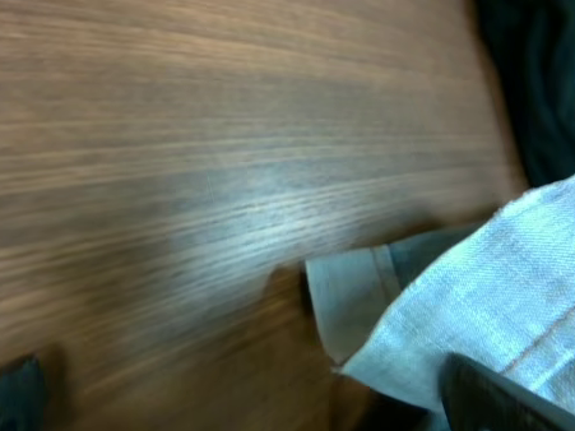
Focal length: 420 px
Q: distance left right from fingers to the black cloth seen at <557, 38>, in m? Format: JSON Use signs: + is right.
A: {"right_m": 0.23}
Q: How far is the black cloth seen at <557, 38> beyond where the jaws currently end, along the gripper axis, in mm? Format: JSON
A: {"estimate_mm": 273}
